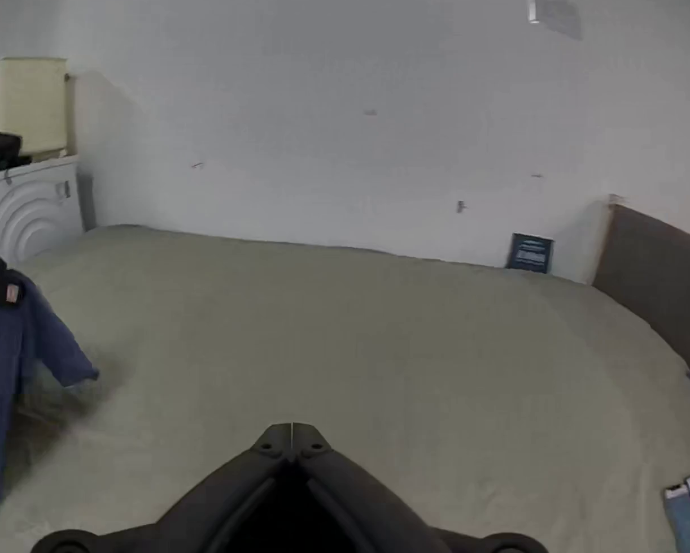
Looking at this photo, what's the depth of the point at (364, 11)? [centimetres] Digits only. 84.2
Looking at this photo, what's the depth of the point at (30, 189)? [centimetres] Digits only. 77.5
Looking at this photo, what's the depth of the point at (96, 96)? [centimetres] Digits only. 100.0
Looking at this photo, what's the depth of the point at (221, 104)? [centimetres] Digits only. 100.1
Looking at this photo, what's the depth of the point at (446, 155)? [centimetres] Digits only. 100.2
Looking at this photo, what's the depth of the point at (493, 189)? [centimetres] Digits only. 102.3
